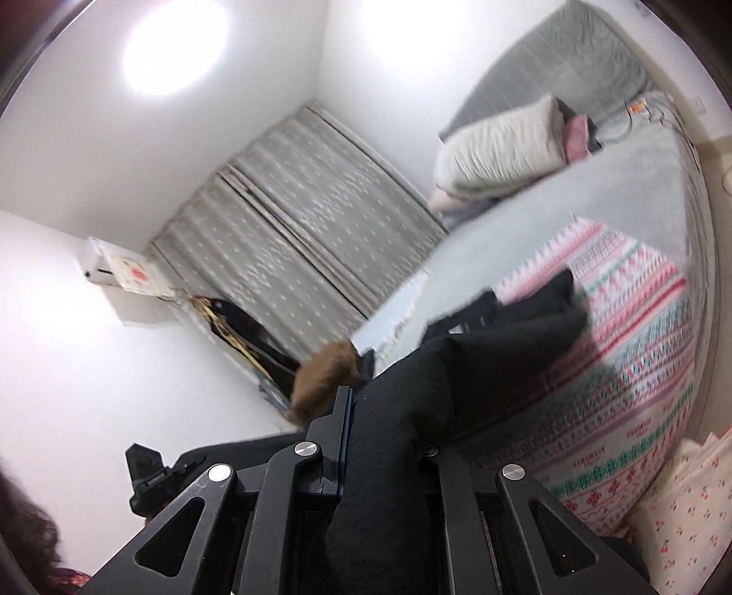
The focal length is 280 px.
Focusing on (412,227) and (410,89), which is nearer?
(410,89)

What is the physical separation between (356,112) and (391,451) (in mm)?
3340

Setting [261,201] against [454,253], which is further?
[261,201]

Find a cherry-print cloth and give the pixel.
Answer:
(686, 512)

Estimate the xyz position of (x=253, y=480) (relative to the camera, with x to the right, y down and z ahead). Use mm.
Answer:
(-34, 47, 69)

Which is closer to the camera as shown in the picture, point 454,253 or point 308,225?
point 454,253

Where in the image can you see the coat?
(503, 347)

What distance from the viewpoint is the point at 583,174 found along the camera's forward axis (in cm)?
69.4

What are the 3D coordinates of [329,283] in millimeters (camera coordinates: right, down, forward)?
(-377, -369, 2726)

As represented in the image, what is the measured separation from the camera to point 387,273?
282.9 centimetres

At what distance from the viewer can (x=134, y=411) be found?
3.484 feet

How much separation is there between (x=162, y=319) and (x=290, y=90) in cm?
268.6

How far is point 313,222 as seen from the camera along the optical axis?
8.707 ft

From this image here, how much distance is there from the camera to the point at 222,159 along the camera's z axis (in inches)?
93.15

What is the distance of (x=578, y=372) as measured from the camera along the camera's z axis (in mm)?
284

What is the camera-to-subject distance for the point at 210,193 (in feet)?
7.991

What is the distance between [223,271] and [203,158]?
1.212 metres

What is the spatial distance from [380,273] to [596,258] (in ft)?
8.060

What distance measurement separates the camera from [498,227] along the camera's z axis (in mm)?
1066
